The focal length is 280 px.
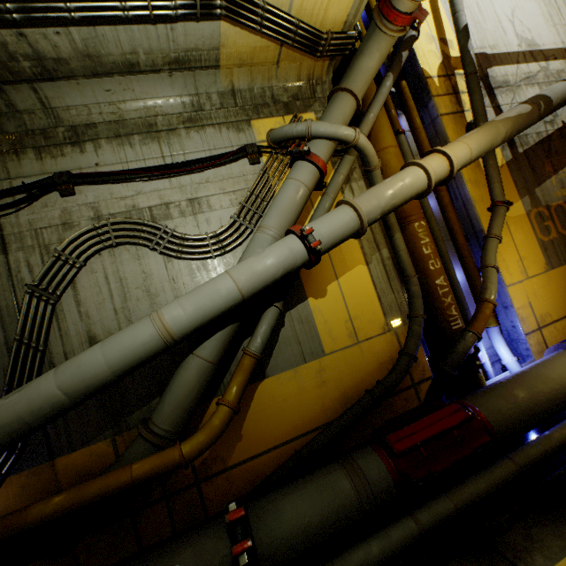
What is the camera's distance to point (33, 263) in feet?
13.5

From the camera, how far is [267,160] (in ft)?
16.8

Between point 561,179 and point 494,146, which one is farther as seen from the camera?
point 561,179

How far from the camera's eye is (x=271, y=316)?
4.14m

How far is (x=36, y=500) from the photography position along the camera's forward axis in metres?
3.70

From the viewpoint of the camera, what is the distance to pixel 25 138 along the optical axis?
4.35 metres

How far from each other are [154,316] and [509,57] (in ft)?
33.6

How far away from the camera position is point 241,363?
3.86m

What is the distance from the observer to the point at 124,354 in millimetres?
3107

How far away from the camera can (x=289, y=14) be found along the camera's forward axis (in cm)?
423

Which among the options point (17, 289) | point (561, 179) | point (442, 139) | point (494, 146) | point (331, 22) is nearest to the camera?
point (17, 289)

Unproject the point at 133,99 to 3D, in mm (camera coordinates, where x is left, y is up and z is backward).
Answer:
(2495, 3055, -4711)

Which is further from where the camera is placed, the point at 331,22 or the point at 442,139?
the point at 442,139

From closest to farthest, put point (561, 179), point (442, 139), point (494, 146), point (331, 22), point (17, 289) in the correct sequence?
point (17, 289)
point (331, 22)
point (494, 146)
point (442, 139)
point (561, 179)

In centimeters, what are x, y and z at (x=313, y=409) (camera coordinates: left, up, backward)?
(-50, -209, -468)

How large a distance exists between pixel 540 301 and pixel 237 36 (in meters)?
7.77

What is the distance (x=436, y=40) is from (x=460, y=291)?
235 inches

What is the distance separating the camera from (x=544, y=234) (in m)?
6.47

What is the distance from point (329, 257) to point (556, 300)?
17.6 ft

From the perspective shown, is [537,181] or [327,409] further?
[537,181]

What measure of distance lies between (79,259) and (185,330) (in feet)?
7.43

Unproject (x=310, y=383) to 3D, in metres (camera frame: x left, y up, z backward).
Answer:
(-0.47, -1.68, -4.74)

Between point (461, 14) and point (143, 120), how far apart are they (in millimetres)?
7223
